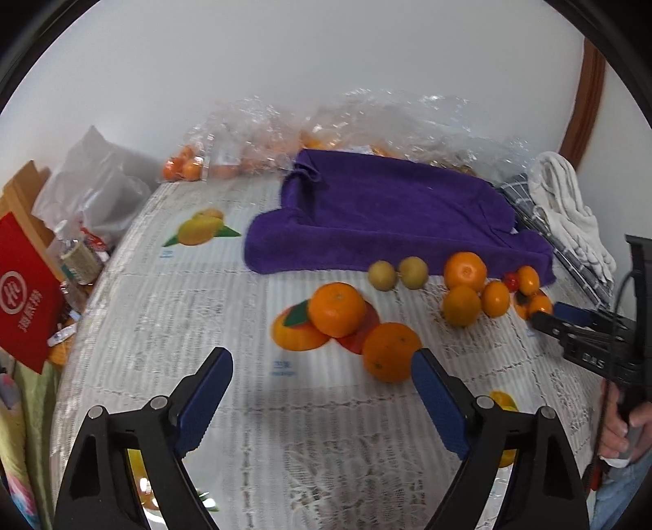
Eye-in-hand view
<question>Camera-to-pixel 308,425 range?
[a] 0.380 metres
[b] 0.135 metres
[c] 0.226 metres</question>
<answer>[b] 0.135 metres</answer>
<question>Along the viewing direction, how far away is pixel 173,272?
[a] 0.206 metres
[b] 0.102 metres</question>
<answer>[a] 0.206 metres</answer>
<question>What's the as-the-crow-flies distance from pixel 173,272 to pixel 392,219?
[a] 0.160 metres
[b] 0.243 metres
[c] 0.371 metres
[d] 0.105 metres</question>
<answer>[b] 0.243 metres</answer>
